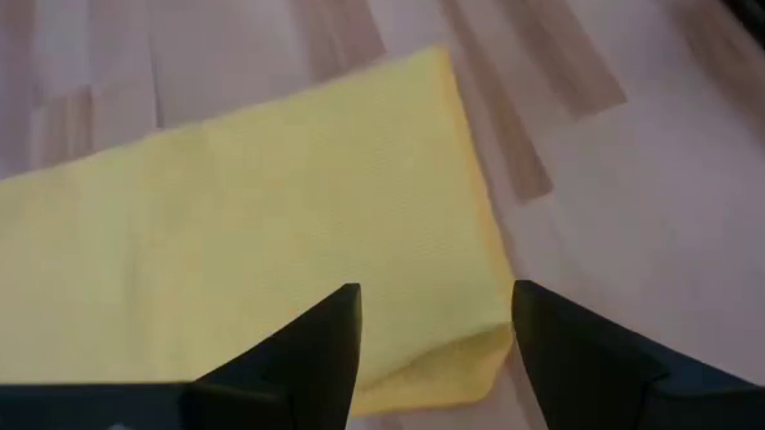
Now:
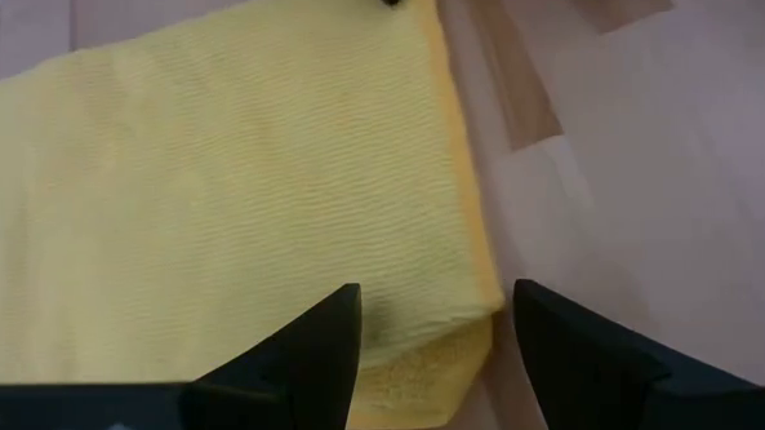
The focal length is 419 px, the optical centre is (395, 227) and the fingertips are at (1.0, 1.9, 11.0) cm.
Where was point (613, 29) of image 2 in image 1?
[584, 117]
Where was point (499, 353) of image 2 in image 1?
[516, 348]
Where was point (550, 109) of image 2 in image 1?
[544, 174]
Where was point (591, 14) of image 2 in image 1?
[571, 106]
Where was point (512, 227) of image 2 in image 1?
[521, 261]
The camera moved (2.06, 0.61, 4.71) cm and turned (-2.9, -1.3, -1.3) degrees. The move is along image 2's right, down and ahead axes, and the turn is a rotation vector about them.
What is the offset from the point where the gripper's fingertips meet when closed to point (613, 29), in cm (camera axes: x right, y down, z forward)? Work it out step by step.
Match in image 1: (584, 117)
Lens distortion: small
Corrected for the turn = (584, 117) rotated by (2.9, 1.3, 1.3) degrees = (601, 97)
Disparity in y = 97 - 29 = 68 px
Pixels from centre = 97 - 227 = -130 px
Depth = (focal length × move down - pixels from centre × move ahead) / disparity = (419 × 0.61 - (-130) × 4.71) / 68 = (255.59 - (-612.3)) / 68 = 867.89 / 68 = 12.8 cm
Right of the camera = (x - centre x) × depth / focal length = (613 - 395) × 12.8 / 419 = 6.7 cm
Down from the camera = (y - centre y) × depth / focal length = (29 - 227) × 12.8 / 419 = -6.0 cm
From the fingertips = (right, down, depth) - fingertips = (6.7, -6.0, 12.8) - (1.0, 1.9, 11.0) = (5.7, -7.9, 1.8) cm
If I closed now, would that point be between the fingertips? no
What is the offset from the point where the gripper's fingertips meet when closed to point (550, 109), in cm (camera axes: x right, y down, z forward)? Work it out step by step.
Match in image 1: (544, 174)
Lens distortion: small
Corrected for the turn = (544, 174) rotated by (2.9, 1.3, 1.3) degrees = (557, 155)
Disparity in y = 155 - 109 = 46 px
Pixels from centre = 155 - 227 = -72 px
Depth = (focal length × move down - pixels from centre × move ahead) / disparity = (419 × 0.61 - (-72) × 4.71) / 46 = (255.59 - (-339.12)) / 46 = 594.71 / 46 = 12.9 cm
Right of the camera = (x - centre x) × depth / focal length = (550 - 395) × 12.9 / 419 = 4.8 cm
Down from the camera = (y - centre y) × depth / focal length = (109 - 227) × 12.9 / 419 = -3.6 cm
From the fingertips = (right, down, depth) - fingertips = (4.8, -3.6, 12.9) - (1.0, 1.9, 11.0) = (3.8, -5.5, 1.9) cm
If I closed now, would that point be between the fingertips? no
